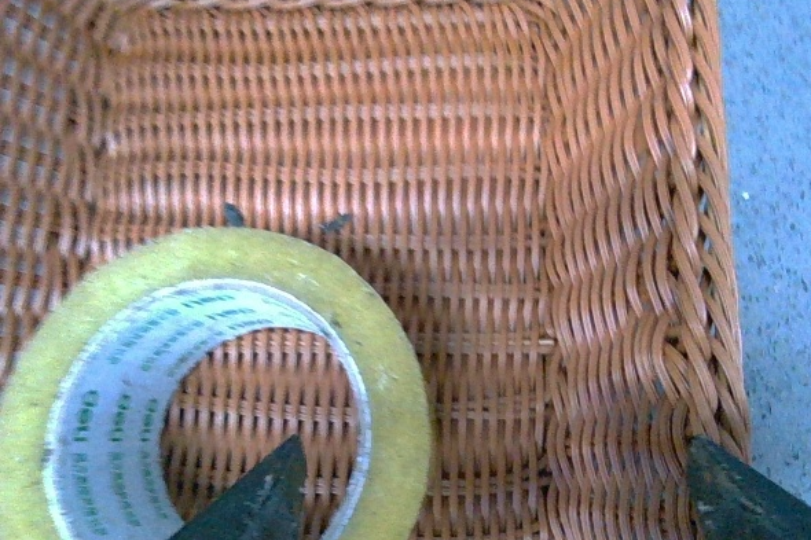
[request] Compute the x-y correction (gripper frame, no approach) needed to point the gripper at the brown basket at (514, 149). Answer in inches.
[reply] 0.7 inches to the right / 1.0 inches up.
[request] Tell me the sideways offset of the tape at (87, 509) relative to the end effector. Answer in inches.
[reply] 3.9 inches to the left.
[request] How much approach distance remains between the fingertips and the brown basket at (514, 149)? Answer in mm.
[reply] 129 millimetres.
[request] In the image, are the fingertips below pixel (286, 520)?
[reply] No.
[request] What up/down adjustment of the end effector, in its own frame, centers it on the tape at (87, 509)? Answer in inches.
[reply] 1.7 inches down.
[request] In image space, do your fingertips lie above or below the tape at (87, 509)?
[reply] Above.
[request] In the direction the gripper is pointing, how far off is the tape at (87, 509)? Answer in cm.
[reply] 2.2 centimetres.
